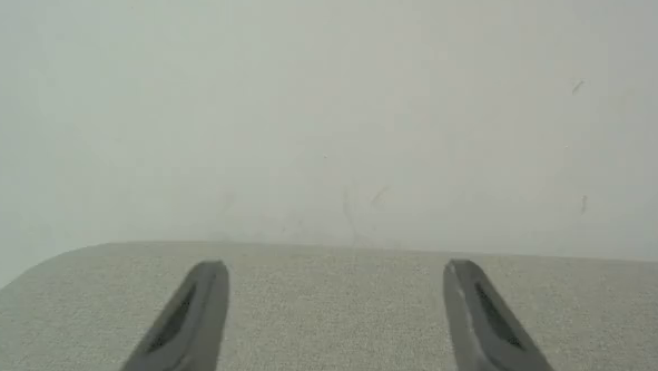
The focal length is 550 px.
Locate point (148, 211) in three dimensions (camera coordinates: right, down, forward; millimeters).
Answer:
(-222, 33, 694)

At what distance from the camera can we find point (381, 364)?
0.33 m

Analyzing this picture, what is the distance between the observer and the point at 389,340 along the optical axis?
34.9 centimetres

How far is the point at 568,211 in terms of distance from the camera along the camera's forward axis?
60.5 cm

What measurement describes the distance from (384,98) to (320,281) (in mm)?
239

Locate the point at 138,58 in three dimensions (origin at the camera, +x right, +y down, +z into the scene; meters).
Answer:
(-0.207, -0.138, 0.617)

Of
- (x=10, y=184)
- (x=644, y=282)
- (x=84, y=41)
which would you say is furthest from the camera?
(x=10, y=184)

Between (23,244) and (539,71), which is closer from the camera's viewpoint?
(539,71)

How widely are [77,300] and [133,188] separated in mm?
266

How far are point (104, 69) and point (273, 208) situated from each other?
0.799ft

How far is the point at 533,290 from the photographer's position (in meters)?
0.41

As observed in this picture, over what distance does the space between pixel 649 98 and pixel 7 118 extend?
0.72 meters

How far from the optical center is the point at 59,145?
675 mm

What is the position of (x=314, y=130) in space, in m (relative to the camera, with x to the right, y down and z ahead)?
(-0.016, -0.059, 0.617)

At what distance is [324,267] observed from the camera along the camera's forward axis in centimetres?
45.3

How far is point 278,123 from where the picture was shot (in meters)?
0.62

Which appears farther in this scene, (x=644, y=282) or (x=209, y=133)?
(x=209, y=133)

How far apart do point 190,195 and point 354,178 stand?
200mm

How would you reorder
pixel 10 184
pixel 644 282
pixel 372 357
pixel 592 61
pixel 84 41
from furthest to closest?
pixel 10 184, pixel 84 41, pixel 592 61, pixel 644 282, pixel 372 357

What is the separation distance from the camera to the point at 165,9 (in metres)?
0.59

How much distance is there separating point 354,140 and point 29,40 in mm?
376

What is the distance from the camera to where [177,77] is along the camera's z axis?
24.34 inches

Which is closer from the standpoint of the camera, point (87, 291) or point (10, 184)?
point (87, 291)
